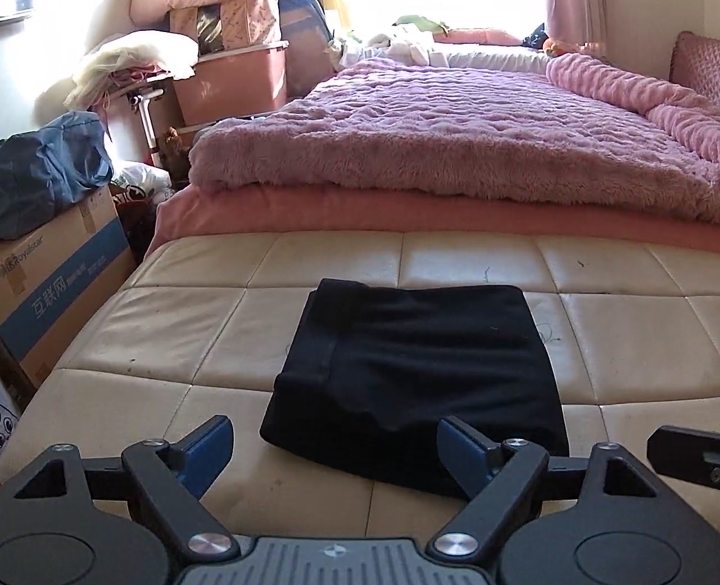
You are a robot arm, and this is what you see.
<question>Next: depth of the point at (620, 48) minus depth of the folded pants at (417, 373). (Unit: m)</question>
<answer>1.383</answer>
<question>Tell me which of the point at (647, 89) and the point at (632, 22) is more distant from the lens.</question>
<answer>point at (632, 22)</answer>
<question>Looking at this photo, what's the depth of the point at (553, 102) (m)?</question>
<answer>1.269</answer>
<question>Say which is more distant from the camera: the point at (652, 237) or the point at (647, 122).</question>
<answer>point at (647, 122)</answer>
